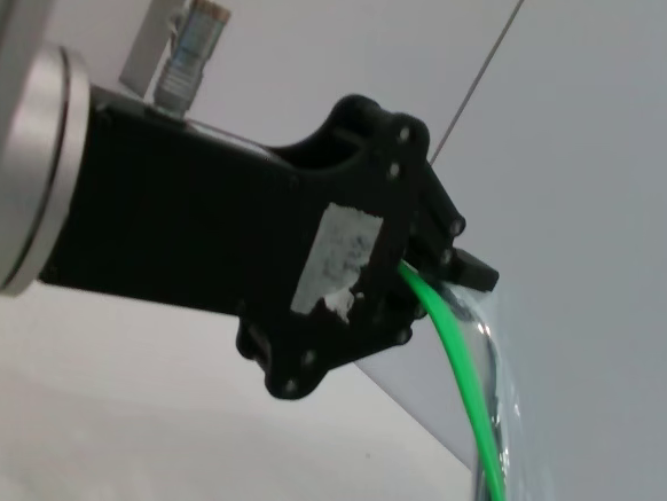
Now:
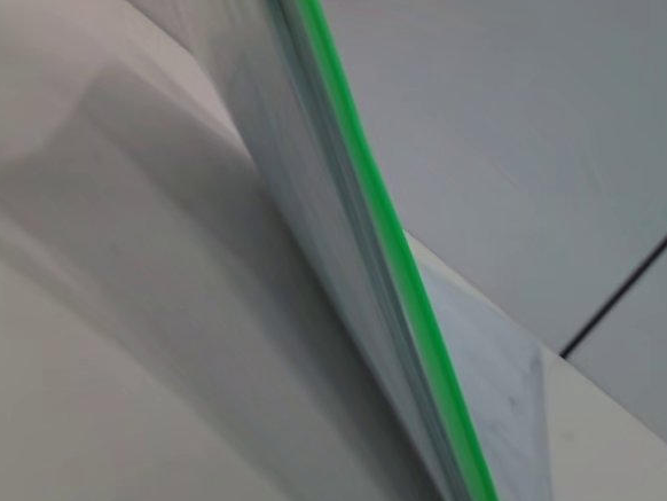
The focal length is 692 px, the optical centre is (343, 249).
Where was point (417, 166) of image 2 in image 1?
out of view
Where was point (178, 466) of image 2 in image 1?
out of view
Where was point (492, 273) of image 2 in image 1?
out of view
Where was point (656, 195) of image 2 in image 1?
out of view
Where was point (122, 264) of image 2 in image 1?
out of view
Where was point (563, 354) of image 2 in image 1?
out of view
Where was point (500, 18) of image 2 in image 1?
out of view
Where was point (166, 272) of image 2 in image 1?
out of view
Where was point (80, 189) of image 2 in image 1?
out of view
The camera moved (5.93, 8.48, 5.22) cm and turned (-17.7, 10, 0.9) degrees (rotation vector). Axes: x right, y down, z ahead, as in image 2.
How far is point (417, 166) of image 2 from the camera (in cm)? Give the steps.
Same point in image 1: out of view, so can't triangulate
Depth ≈ 43.1 cm
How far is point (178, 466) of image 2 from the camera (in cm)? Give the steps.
Same point in image 1: out of view, so can't triangulate
Depth ≈ 20.3 cm
